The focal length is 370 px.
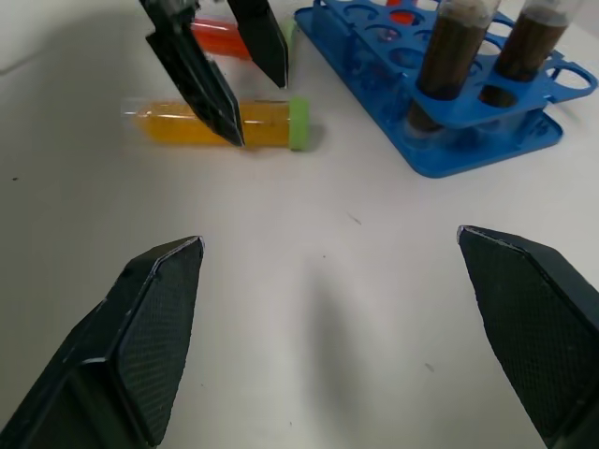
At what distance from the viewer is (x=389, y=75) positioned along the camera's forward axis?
0.27 metres

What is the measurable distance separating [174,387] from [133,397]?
1.8 centimetres

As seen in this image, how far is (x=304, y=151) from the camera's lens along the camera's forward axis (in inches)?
9.98

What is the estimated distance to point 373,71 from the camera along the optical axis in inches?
11.07

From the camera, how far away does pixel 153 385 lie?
67 millimetres

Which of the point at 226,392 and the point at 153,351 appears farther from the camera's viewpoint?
the point at 226,392

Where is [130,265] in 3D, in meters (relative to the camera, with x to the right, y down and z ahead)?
(-0.032, 0.008, 0.073)

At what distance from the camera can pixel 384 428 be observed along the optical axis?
149 mm

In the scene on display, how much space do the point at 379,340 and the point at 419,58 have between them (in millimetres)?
197

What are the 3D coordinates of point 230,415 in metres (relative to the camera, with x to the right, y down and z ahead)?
(-0.026, 0.078, 0.149)

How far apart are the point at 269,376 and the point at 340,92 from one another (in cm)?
23.1

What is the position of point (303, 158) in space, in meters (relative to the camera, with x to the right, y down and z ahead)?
(0.006, -0.044, 0.248)

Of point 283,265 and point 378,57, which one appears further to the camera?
point 378,57

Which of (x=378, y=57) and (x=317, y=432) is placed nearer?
(x=317, y=432)

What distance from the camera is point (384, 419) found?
152 millimetres

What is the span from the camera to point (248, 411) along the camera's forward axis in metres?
0.15

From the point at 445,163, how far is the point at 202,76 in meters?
0.17

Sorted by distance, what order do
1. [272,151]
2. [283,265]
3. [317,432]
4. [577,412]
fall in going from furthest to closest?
1. [272,151]
2. [283,265]
3. [317,432]
4. [577,412]

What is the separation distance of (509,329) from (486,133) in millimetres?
233

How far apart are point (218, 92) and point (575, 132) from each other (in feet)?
0.93

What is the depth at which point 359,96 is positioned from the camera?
0.29 metres

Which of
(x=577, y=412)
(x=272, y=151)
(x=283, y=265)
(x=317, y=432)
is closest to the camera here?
(x=577, y=412)

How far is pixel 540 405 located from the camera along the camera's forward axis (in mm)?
68
